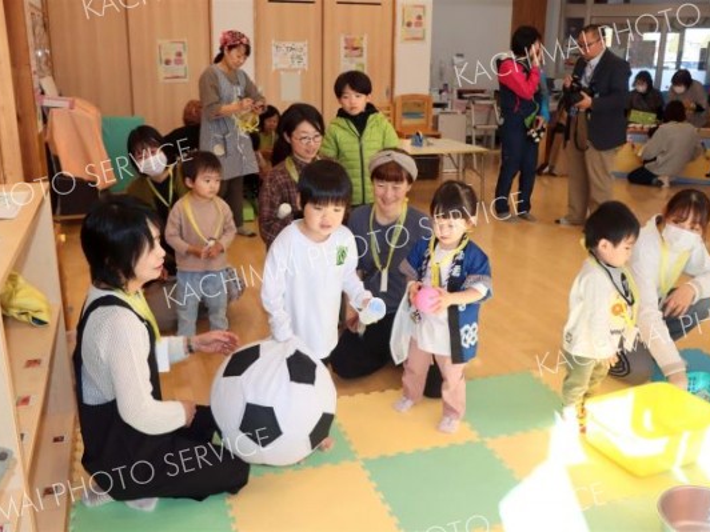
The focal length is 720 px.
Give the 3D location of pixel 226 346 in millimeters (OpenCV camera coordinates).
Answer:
(-395, 246, 2220)

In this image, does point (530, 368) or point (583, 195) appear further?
point (583, 195)

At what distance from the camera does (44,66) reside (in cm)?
560

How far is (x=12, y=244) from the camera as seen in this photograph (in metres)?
1.78

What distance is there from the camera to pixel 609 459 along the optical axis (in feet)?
8.12

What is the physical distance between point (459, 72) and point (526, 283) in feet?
22.2

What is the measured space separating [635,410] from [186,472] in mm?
1579

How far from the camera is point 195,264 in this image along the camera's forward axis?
3299 mm

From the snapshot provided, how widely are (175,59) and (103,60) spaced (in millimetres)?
619

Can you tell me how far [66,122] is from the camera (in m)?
5.19

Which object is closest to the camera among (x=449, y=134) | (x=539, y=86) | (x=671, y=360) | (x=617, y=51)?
(x=671, y=360)

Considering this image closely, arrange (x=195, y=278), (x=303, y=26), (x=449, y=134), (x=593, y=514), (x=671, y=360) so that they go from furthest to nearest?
(x=449, y=134), (x=303, y=26), (x=195, y=278), (x=671, y=360), (x=593, y=514)

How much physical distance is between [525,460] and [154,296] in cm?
201

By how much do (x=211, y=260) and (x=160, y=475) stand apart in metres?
1.38

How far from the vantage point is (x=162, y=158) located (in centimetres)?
358

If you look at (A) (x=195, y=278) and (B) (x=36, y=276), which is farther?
(A) (x=195, y=278)

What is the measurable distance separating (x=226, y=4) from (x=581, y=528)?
5.72 meters

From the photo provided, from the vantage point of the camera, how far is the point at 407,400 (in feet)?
9.20

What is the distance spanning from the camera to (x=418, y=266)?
2.66 meters

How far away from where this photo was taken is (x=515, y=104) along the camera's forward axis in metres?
5.60

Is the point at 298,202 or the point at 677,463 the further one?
the point at 298,202

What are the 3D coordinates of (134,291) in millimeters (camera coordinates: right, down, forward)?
(-617, 71, 2020)

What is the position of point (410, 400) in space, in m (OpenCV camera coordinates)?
(0.21, 0.52, 2.81)
